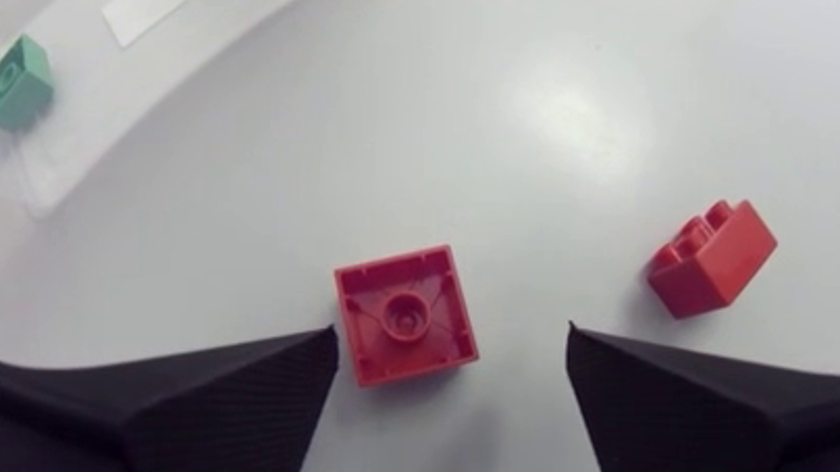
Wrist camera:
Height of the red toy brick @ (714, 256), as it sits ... 3cm
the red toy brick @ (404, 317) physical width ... 3cm
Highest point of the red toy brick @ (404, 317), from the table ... 2cm
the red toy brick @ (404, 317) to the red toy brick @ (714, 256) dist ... 9cm
